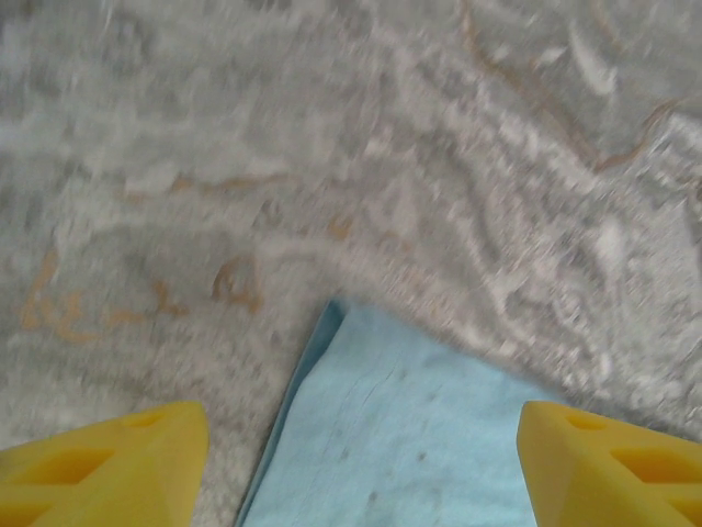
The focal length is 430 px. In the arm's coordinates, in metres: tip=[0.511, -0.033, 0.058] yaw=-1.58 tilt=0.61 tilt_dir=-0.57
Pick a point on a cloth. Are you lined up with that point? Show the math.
Cloth: at (396, 427)
Spot straight below the gripper: (319, 389)
Error right in the picture ≈ 0.025 m
Error up in the picture ≈ -0.014 m
Picture right, in the arm's axes = (cos(yaw), sin(yaw)) = (cos(-1.58), sin(-1.58)) = (-0.009, -1.000)
Picture up, in the arm's axes = (-sin(yaw), cos(yaw)) = (1.000, -0.009)
Move = error right · picture right + error up · picture up = 0.025 · (-0.009, -1.000) + (-0.014) · (1.000, -0.009) = (-0.014, -0.025) m
Target = tip + move = (0.511, -0.033) + (-0.014, -0.025) = (0.497, -0.058) m
Distance to move = √((-0.014)² + (-0.025)²) = 0.029 m
Lined up (within 0.02 m)? 0.029 ≥ 0.02, so no
